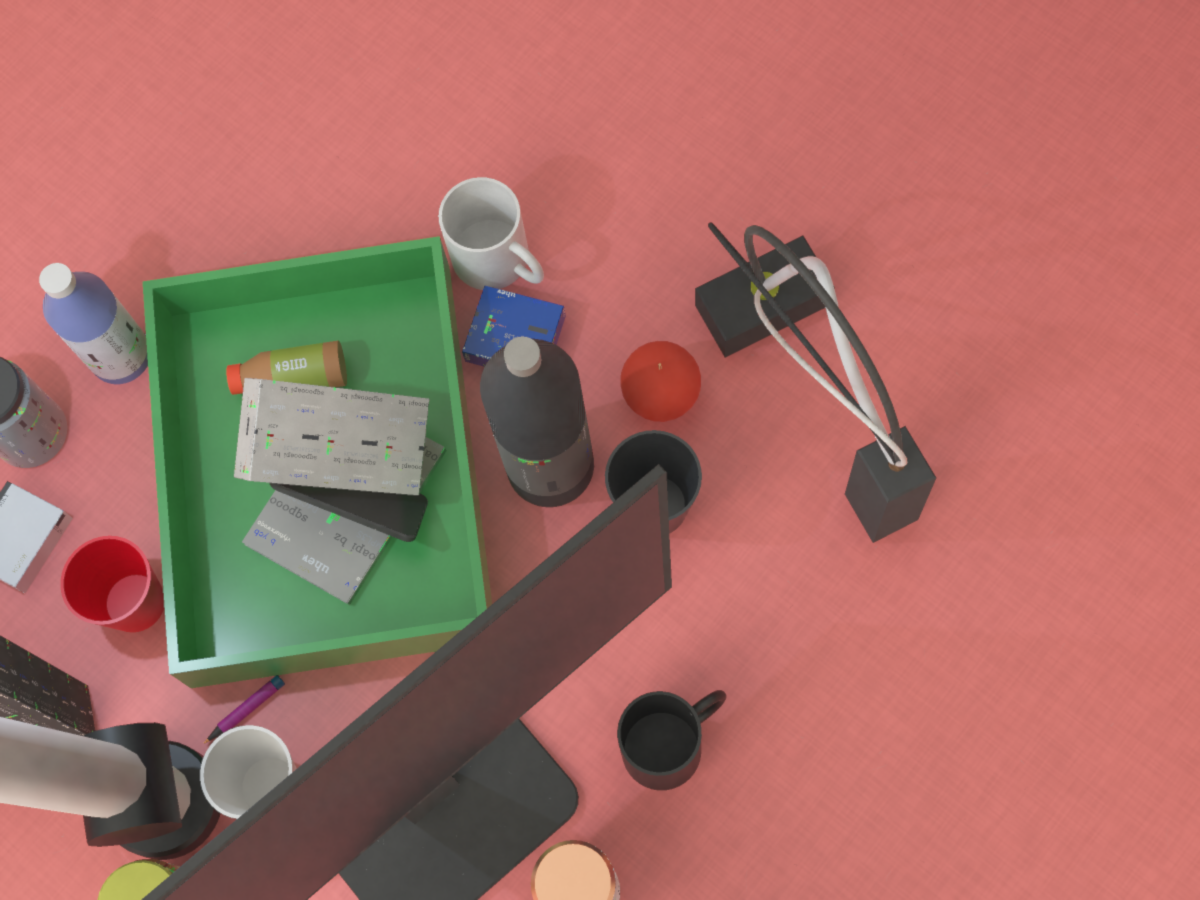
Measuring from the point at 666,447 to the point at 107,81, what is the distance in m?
0.755

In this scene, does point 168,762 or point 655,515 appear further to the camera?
point 168,762

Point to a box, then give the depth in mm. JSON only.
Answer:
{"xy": [330, 437], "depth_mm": 1689}

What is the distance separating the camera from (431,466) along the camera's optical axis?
1789 mm

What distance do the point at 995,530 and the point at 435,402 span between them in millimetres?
569

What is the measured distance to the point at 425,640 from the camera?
1.695 metres

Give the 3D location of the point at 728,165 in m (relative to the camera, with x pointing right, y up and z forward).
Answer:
(0.135, 0.298, 1.890)

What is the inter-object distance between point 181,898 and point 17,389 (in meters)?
0.639

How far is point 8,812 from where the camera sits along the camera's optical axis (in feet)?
5.640

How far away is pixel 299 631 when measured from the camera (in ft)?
5.761

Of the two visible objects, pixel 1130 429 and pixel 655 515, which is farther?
pixel 1130 429

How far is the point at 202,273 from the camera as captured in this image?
1.799m

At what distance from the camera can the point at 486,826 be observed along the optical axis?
1683 millimetres

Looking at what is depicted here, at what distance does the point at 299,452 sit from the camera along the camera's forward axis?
1.674 meters

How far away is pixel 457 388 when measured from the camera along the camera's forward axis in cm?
174.8

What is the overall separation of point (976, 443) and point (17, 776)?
94.8 centimetres

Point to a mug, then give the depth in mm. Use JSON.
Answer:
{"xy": [664, 737], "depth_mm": 1706}

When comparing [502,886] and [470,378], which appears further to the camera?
[470,378]

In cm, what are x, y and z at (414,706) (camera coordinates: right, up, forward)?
(-13.4, -18.5, 130.0)
